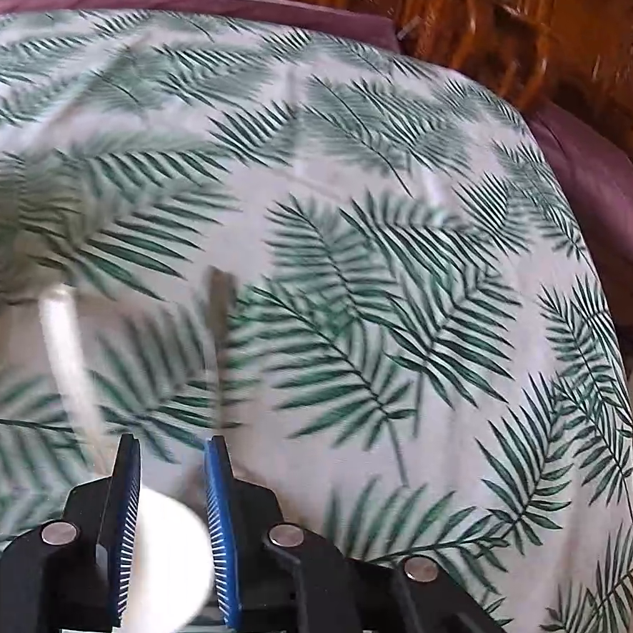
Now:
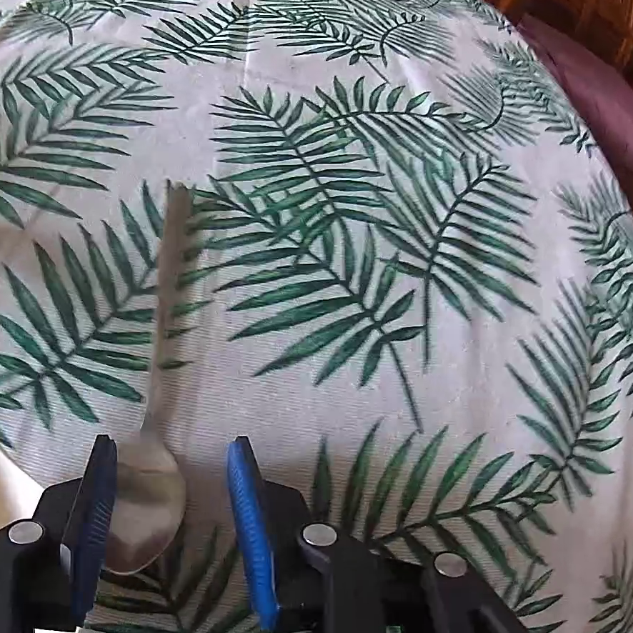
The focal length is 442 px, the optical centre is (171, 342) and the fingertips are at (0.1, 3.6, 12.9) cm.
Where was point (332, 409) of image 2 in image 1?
[343, 466]
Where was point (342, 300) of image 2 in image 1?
[357, 386]
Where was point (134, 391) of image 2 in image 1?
[201, 443]
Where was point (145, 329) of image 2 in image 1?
[211, 396]
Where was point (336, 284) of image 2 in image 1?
[353, 373]
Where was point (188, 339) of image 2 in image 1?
[242, 407]
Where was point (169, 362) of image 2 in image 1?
[227, 423]
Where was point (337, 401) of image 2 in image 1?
[347, 461]
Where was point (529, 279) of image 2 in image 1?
[505, 374]
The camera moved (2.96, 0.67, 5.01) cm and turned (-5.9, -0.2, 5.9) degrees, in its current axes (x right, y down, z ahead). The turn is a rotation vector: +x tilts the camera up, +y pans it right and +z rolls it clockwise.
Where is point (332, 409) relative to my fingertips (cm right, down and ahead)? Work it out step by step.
In image 1: (343, 466)
Lens distortion: too large to triangulate
Depth by eye ≈ 13.6 cm
Right of the camera ≈ 5.3 cm
Down from the camera ≈ 2.2 cm
Offset = (right, down, depth) - fingertips = (5.3, 2.2, 13.6) - (0.1, 3.6, 12.9) = (5.2, -1.4, 0.7) cm
Is that point where the fingertips would close? no
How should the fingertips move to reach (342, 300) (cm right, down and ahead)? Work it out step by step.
In image 1: (357, 386)
Lens distortion: too large to triangulate
Depth by eye ≈ 15.2 cm
Right of the camera ≈ 6.2 cm
Down from the camera ≈ -1.5 cm
Offset = (right, down, depth) - fingertips = (6.2, -1.5, 15.2) - (0.1, 3.6, 12.9) = (6.1, -5.1, 2.3) cm
Is that point where the fingertips would close? no
